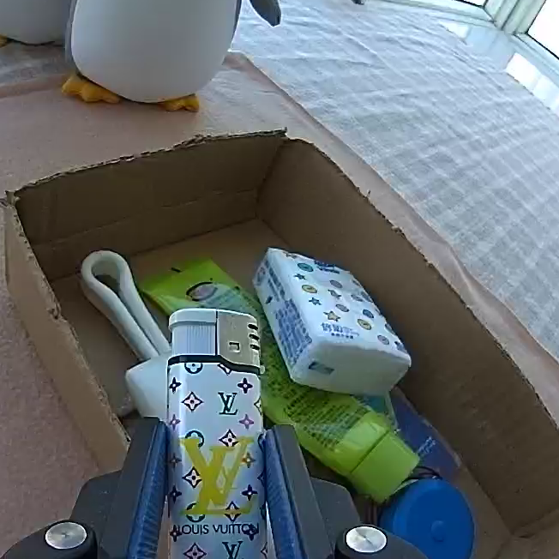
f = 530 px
In real life, the soft tissue pack near 333,336 is about 8.5 centimeters long.
When the soft tissue pack near 333,336 and the cardboard box near 224,201 are compared by camera distance, the farther is the cardboard box.
